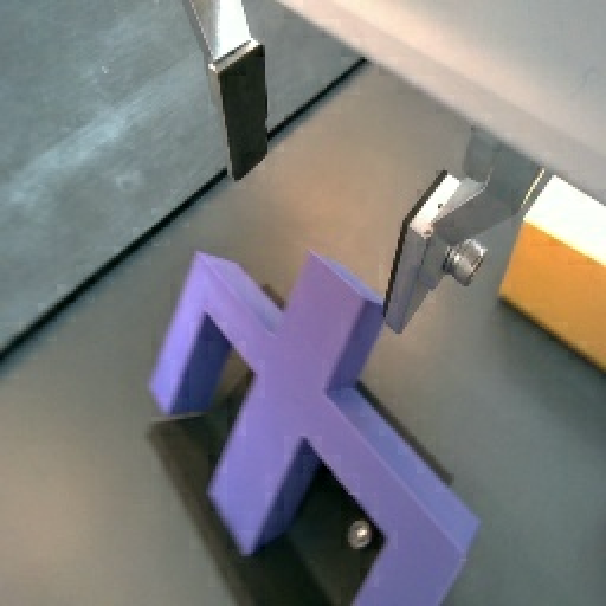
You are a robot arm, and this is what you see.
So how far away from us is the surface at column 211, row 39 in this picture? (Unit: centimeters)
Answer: 12.1 centimeters
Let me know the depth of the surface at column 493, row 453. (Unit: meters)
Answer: 0.198 meters
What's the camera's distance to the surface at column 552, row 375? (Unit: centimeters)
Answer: 21.4 centimeters
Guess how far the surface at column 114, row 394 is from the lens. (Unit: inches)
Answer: 9.7 inches
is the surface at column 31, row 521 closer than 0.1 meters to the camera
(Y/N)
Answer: N
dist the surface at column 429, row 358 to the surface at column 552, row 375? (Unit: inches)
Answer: 2.7 inches
